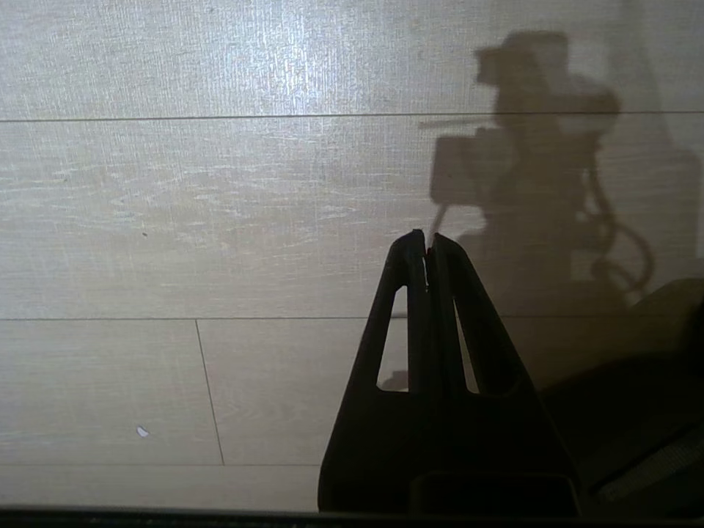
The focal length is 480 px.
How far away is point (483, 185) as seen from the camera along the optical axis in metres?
0.42

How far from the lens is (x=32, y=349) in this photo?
1.723ft

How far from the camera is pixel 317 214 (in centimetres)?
44.2

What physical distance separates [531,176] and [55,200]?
436 mm

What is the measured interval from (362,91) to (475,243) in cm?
16.9

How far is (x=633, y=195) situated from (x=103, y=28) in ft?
1.55

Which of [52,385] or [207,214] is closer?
[207,214]

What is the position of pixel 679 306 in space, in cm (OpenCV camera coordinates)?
(32.6, 4.3, 45.0)

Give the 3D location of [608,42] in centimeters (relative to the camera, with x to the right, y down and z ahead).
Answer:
(20.7, -17.9, 37.1)

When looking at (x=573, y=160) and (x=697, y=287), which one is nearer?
(x=573, y=160)

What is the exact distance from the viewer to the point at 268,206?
1.451 ft

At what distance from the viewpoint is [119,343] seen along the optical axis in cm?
51.2

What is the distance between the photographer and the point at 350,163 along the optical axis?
423 mm

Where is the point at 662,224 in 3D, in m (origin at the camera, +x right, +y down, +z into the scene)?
(0.289, -0.037, 0.422)

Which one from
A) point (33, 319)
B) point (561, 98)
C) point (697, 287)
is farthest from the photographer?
point (33, 319)

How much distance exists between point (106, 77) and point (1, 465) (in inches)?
19.28

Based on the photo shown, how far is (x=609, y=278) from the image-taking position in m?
0.45

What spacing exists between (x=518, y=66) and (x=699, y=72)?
0.15 m

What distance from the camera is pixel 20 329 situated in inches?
20.34

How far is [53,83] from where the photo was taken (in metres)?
0.42

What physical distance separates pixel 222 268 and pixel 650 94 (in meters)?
0.41

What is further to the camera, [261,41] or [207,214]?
[207,214]

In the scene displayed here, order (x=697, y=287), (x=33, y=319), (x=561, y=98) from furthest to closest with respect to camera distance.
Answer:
(x=33, y=319) > (x=697, y=287) > (x=561, y=98)
